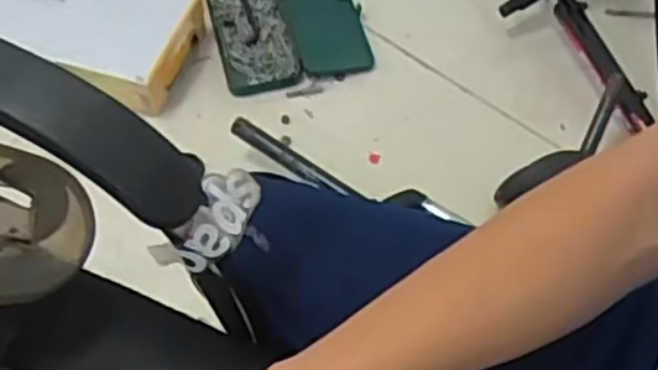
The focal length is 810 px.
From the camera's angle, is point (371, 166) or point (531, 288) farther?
point (371, 166)

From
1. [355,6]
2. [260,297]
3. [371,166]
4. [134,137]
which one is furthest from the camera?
[355,6]

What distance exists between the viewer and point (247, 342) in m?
0.56

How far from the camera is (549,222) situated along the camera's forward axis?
0.39 metres

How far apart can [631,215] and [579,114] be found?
124.9 cm

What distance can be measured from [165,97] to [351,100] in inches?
11.43

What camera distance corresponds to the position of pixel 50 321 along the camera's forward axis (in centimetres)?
57.5

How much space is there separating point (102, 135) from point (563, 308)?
259mm

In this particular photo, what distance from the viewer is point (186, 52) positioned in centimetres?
129.0

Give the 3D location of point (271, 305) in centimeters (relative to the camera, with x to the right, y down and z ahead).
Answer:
(-4.1, 8.5, 56.4)

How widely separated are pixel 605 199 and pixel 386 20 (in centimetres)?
102.9

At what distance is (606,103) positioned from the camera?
3.709 ft

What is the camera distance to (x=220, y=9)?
4.434 ft

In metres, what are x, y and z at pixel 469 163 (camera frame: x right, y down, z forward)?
(0.208, -0.030, 1.205)

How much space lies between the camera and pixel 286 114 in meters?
1.25

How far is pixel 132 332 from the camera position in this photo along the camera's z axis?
579 millimetres

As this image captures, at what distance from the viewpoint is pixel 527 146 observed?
1.21 metres

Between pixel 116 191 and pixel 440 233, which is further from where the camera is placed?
pixel 440 233

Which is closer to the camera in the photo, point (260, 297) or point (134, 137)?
point (134, 137)

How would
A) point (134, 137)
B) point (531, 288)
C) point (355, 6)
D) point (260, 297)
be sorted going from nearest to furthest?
point (531, 288), point (134, 137), point (260, 297), point (355, 6)

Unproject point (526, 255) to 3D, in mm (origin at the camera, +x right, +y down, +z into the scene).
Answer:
(97, 35, 396)

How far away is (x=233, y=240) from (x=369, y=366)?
5.06 inches

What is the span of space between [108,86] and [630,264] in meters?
0.95
